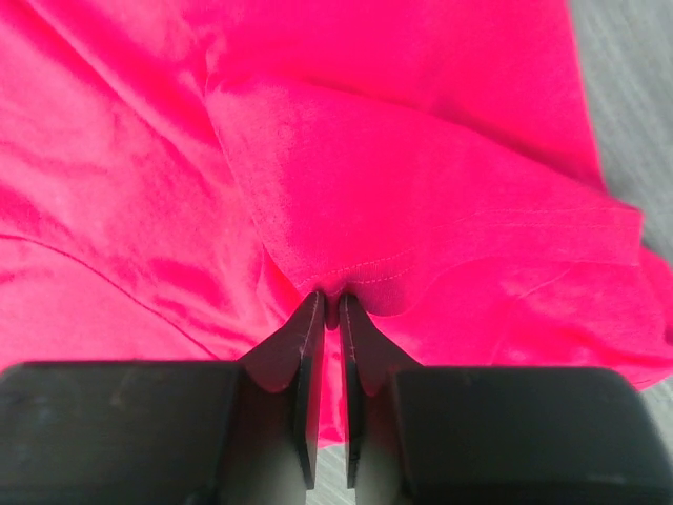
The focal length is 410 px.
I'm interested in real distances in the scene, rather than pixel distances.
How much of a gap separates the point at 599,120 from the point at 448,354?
5.02 inches

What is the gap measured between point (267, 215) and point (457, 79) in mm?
96

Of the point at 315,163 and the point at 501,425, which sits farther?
the point at 315,163

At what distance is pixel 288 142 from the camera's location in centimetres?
16.1

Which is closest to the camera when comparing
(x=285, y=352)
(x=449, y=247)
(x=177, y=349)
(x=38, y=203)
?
(x=285, y=352)

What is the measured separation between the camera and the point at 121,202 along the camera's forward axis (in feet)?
0.677

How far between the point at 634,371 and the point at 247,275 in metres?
0.202

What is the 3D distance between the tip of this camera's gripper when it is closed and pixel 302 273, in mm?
24

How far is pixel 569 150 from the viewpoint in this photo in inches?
7.02

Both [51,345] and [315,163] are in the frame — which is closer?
[315,163]

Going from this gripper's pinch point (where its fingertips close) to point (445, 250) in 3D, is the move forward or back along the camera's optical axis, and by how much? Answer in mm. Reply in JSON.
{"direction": "forward", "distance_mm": 33}

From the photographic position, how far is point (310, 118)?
0.520ft

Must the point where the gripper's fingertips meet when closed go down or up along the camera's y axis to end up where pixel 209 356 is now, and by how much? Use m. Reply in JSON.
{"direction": "down", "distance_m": 0.046}

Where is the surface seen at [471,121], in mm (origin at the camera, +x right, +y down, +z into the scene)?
(57, -56, 175)

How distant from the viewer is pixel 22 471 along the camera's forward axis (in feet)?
0.097

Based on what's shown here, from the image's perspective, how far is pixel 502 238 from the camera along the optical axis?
18.4 cm

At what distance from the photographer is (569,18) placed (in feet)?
0.512

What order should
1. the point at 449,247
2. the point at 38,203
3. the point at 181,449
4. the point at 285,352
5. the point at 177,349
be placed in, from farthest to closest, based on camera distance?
the point at 177,349 → the point at 38,203 → the point at 449,247 → the point at 285,352 → the point at 181,449

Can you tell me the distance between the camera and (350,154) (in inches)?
6.37

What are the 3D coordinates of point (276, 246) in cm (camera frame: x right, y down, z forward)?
(-2.6, -0.2, 17.1)

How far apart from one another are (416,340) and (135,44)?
18.5 cm

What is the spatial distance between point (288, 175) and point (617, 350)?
0.178 metres

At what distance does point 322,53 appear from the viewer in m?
0.166

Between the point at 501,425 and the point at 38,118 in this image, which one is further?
the point at 38,118

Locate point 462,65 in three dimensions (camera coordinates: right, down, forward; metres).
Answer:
(0.050, -0.075, 0.166)

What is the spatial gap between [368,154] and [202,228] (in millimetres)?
98

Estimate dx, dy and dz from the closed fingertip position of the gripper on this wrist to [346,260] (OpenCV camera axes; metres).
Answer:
(0.006, -0.015, 0.016)
